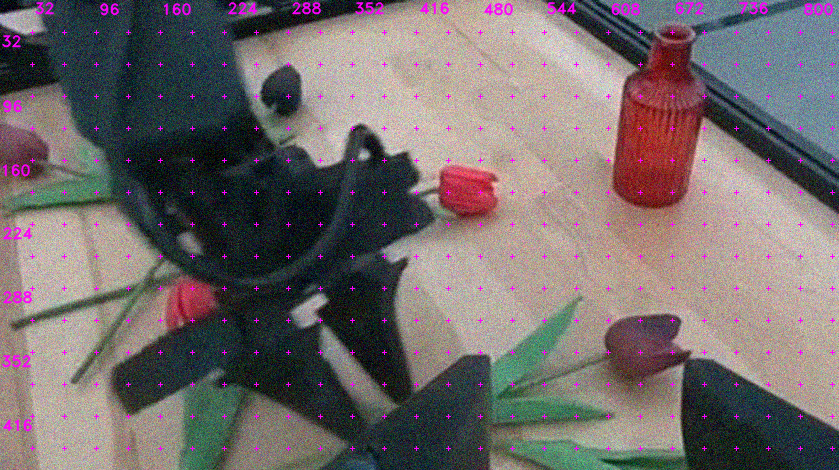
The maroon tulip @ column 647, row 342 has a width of 43 mm.
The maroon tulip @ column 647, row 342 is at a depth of 397 mm.
